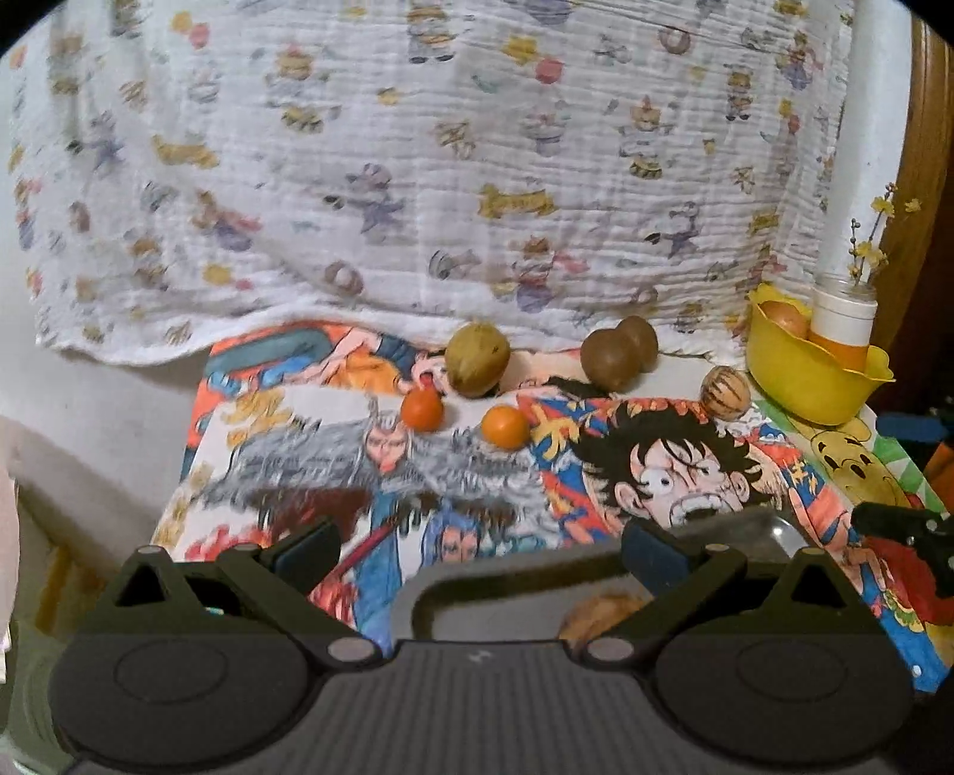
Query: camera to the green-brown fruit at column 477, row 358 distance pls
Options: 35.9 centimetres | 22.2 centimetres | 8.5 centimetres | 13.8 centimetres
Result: 35.9 centimetres
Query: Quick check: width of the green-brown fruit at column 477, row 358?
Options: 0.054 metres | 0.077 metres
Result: 0.054 metres
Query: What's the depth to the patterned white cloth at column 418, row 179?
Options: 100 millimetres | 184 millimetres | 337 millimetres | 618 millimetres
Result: 337 millimetres
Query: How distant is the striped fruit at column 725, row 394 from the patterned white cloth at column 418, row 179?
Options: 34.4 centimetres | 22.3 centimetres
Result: 34.4 centimetres
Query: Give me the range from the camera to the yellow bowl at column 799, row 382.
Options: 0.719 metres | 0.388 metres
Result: 0.388 metres
